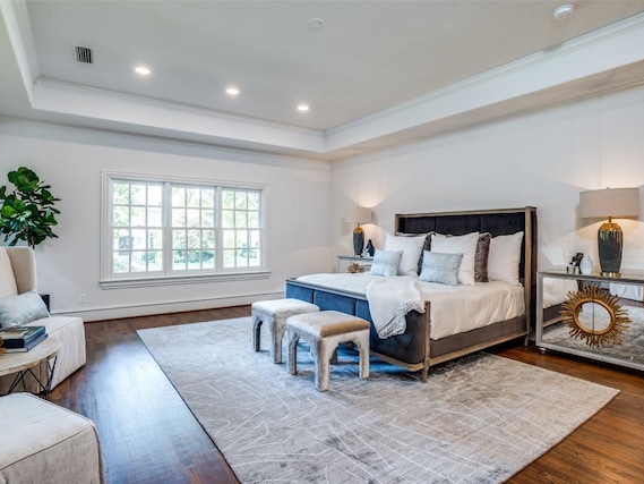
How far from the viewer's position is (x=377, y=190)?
6.22m

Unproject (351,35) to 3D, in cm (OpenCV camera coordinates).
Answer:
(25, -180, 325)

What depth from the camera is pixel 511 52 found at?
3576mm

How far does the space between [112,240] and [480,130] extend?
16.9ft

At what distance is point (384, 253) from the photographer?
4.60 meters

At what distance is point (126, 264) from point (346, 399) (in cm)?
407

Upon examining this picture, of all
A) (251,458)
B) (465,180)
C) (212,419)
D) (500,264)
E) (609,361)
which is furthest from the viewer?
(465,180)

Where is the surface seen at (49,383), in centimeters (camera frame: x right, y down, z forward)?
(-196, 102, 259)

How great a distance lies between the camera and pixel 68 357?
9.75 feet

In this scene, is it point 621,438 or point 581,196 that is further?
point 581,196

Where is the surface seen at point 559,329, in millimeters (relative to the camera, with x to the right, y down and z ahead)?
(2306, 847, 3701)

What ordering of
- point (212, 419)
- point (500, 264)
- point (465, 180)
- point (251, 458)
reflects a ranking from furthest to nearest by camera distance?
point (465, 180), point (500, 264), point (212, 419), point (251, 458)

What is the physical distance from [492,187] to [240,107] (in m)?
3.44

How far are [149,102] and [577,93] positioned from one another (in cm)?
488

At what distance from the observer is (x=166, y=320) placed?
16.6 ft

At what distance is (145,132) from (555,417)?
541cm

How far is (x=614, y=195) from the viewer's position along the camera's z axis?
10.9 ft

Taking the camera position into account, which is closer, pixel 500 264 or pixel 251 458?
pixel 251 458

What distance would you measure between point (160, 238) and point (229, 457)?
426 centimetres

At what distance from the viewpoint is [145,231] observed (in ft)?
17.8

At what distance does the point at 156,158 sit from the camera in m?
5.40

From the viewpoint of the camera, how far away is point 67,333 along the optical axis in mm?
2982

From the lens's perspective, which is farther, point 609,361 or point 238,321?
point 238,321
